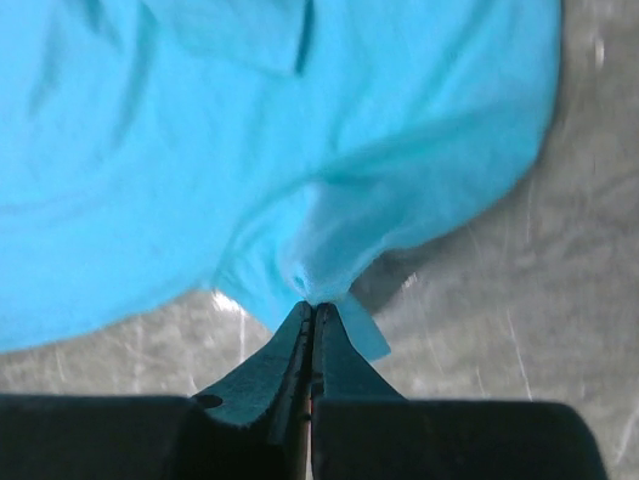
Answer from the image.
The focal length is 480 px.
Between the surface at 445,390 and the surface at 476,178, the one closer to the camera is the surface at 476,178.
The Euclidean distance from the surface at 476,178 to the surface at 451,159 measures 1.5 centimetres.
Relative to the camera, the surface at 49,97 sits at a depth of 29.6 centimetres.
